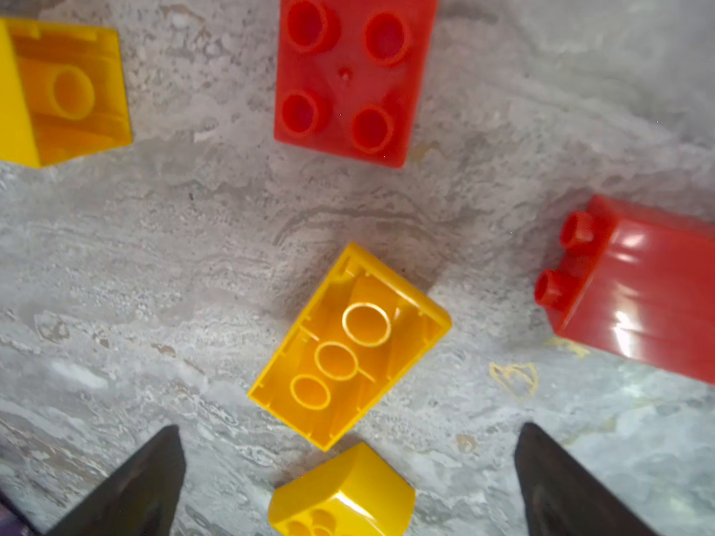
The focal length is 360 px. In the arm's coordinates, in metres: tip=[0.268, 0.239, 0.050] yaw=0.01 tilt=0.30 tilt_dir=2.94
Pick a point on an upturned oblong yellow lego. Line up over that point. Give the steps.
Upturned oblong yellow lego: pixel (349, 345)
Spot straight below the gripper: (357, 399)
Gap right in the picture ≈ -0.003 m
Gap up in the picture ≈ 0.017 m
Picture right, in the arm's axes = (cos(yaw), sin(yaw)) = (cos(0.01), sin(0.01)) = (1.000, 0.010)
Picture up, in the arm's axes = (-sin(yaw), cos(yaw)) = (-0.010, 1.000)
Move = gap right × picture right + gap up × picture up = -0.003 × (1.000, 0.010) + 0.017 × (-0.010, 1.000) = (-0.003, 0.017) m
Target = tip + move = (0.268, 0.239) + (-0.003, 0.017) = (0.265, 0.256) m
Distance to move = √((-0.003)² + 0.017²) = 0.017 m
Lined up before the move (within 0.02 m)? 0.017 < 0.02, so yes
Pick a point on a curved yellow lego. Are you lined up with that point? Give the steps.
Curved yellow lego: pixel (341, 506)
Spot straight below the gripper: (357, 399)
Gap right in the picture ≈ -0.007 m
Gap up in the picture ≈ -0.057 m
Picture right, in the arm's axes = (cos(yaw), sin(yaw)) = (cos(0.01), sin(0.01)) = (1.000, 0.010)
Picture up, in the arm's axes = (-sin(yaw), cos(yaw)) = (-0.010, 1.000)
Move = gap right × picture right + gap up × picture up = -0.007 × (1.000, 0.010) + (-0.057) × (-0.010, 1.000) = (-0.006, -0.057) m
Target = tip + move = (0.268, 0.239) + (-0.006, -0.057) = (0.262, 0.182) m
Distance to move = √((-0.006)² + (-0.057)²) = 0.057 m
Lined up (within 0.02 m)? 0.057 ≥ 0.02, so no
